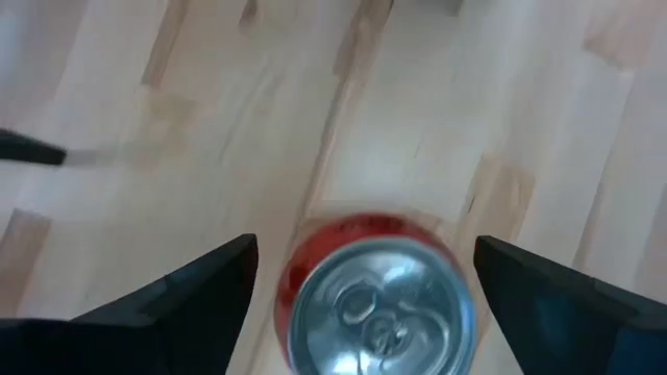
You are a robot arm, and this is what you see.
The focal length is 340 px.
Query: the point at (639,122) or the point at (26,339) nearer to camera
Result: the point at (26,339)
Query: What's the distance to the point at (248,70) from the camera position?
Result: 212 mm
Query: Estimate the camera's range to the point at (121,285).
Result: 208 mm
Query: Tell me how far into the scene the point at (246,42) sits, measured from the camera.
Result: 212 mm
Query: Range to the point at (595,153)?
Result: 230 mm
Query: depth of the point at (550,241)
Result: 229 mm
